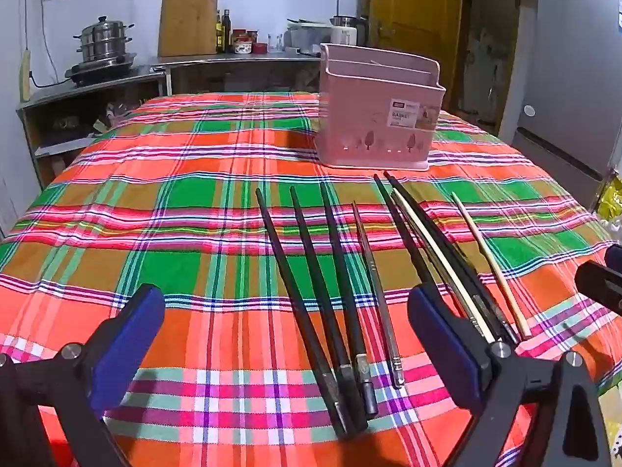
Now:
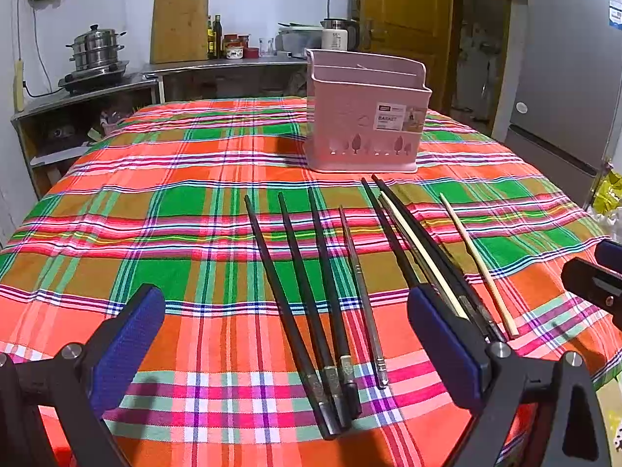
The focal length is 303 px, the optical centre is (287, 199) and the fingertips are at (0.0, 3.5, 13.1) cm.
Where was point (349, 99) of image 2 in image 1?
[363, 94]
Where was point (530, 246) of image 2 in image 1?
[541, 247]
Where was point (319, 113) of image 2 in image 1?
[333, 108]
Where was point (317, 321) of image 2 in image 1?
[332, 318]
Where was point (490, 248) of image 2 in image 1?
[502, 249]
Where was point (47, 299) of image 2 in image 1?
[50, 290]
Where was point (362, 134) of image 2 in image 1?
[375, 130]
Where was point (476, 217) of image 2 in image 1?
[488, 217]
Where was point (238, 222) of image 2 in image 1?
[249, 215]
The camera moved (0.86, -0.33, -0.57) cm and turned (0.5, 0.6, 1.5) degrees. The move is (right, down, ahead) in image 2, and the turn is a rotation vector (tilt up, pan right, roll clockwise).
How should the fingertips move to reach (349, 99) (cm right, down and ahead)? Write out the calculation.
In image 1: (363, 94)
Lens distortion: small
Corrected for the turn = (363, 94) rotated by (-0.5, -0.6, -1.5) degrees = (357, 95)
Disparity in x = 357 − 349 = 8 px, too small to triangulate
Depth ≈ 31.7 cm
Right of the camera ≈ 6.9 cm
Down from the camera ≈ -11.1 cm
Offset = (right, down, depth) − fingertips = (6.9, -11.1, 31.7) − (0.0, 3.5, 13.1) = (6.9, -14.6, 18.6) cm
If I closed now, would that point be between the fingertips? no
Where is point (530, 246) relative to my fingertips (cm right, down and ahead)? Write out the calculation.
In image 1: (541, 247)
Lens distortion: too large to triangulate
Depth ≈ 23.1 cm
Right of the camera ≈ 24.8 cm
Down from the camera ≈ 4.8 cm
Offset = (right, down, depth) − fingertips = (24.8, 4.8, 23.1) − (0.0, 3.5, 13.1) = (24.8, 1.3, 10.0) cm
If I closed now, would that point be between the fingertips? no
